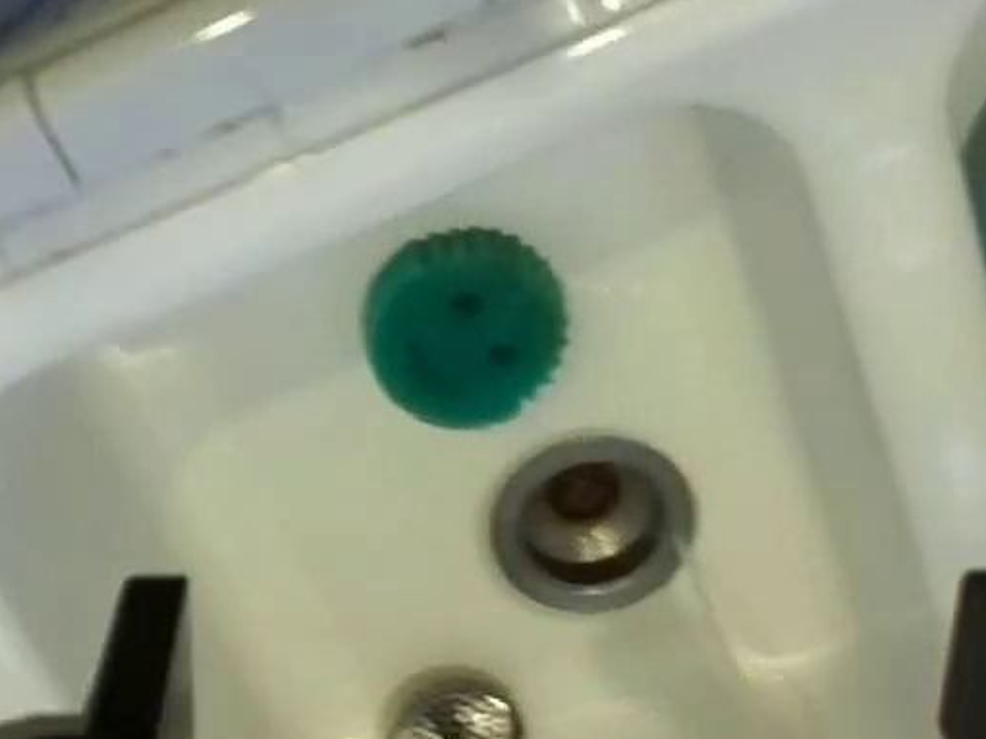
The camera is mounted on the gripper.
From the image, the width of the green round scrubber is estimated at 10 centimeters.
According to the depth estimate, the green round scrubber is 70 centimeters from the camera.
